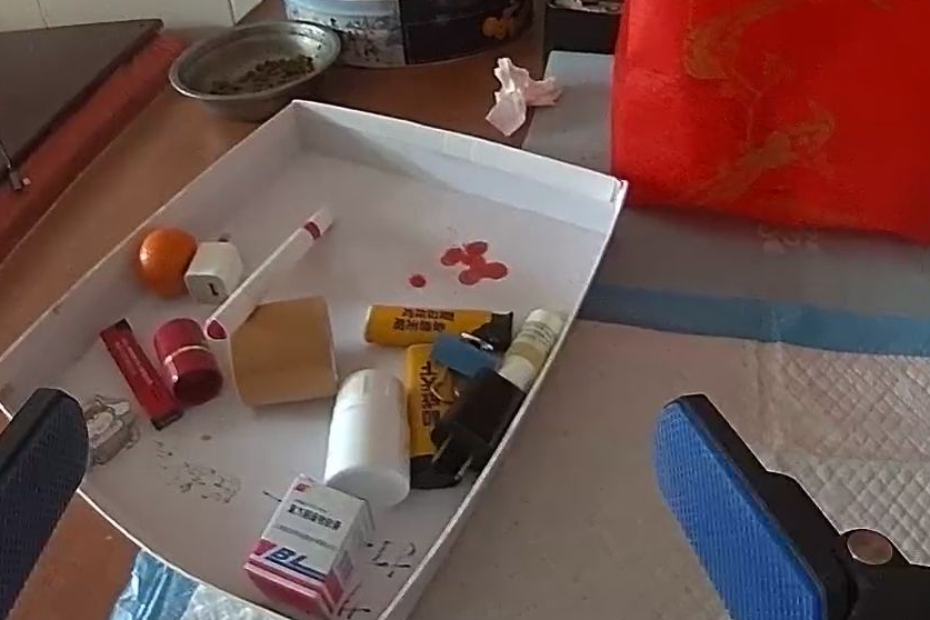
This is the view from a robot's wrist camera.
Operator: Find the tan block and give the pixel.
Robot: (285, 351)
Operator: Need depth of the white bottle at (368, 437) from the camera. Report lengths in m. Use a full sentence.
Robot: The distance between the lens and the white bottle at (368, 437) is 0.281 meters.
